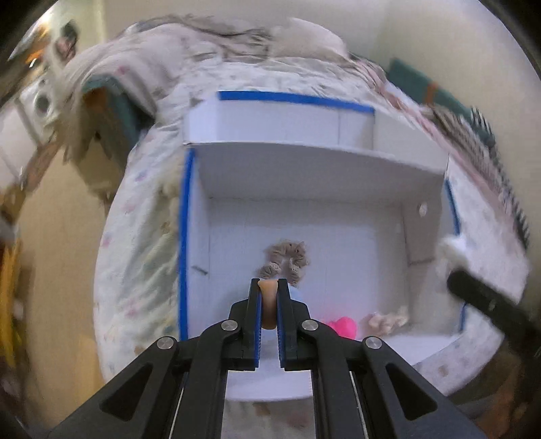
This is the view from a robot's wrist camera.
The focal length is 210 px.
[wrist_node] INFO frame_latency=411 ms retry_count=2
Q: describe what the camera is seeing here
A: A dark gripper reaches over an open white box with blue edges, which holds a bright pink item and a few small beige or brown items and sits on a patterned cloth.
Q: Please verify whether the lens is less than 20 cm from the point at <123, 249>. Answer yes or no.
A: no
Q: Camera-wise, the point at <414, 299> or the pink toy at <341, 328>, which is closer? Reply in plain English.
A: That's the pink toy at <341, 328>.
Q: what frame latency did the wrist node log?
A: The logged frame latency was 411 ms.
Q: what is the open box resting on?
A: It's resting on a surface covered with a patterned grey and white cloth.
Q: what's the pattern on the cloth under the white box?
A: It has a mottled grey and white pattern.
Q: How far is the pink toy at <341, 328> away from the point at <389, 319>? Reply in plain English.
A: Straight line: 8.1 cm.
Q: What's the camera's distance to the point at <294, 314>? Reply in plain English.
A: 8.7 cm or so.
